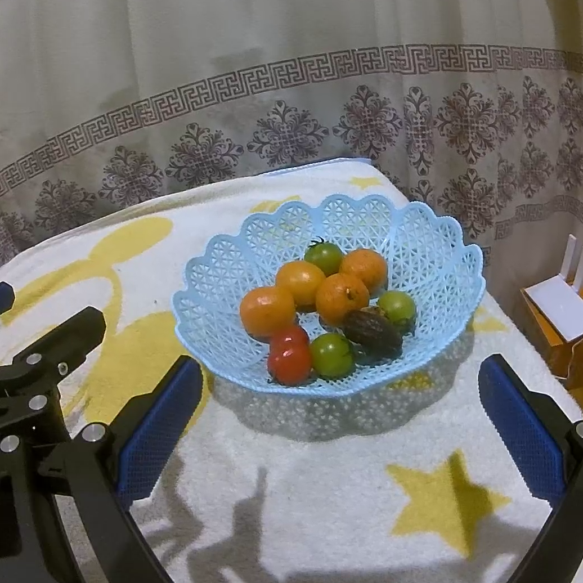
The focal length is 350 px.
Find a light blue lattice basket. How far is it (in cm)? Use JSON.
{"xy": [430, 263], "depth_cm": 27.1}
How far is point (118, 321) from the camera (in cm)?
30.6
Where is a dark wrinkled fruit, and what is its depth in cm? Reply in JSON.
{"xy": [367, 329], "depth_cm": 20.8}
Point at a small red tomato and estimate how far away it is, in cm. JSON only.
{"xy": [289, 364], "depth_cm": 19.4}
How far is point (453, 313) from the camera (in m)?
0.214
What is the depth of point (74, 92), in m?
0.423
